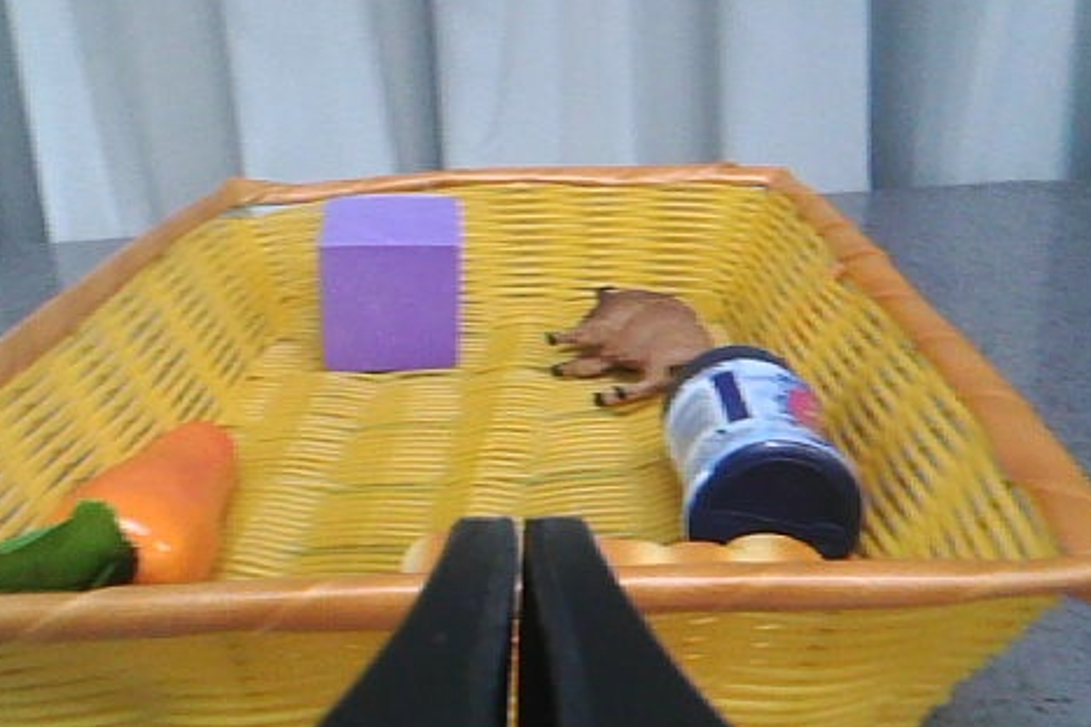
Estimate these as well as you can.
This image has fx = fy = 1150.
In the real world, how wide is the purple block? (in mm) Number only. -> 57
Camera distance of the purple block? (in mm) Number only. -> 475
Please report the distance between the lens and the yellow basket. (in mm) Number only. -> 234
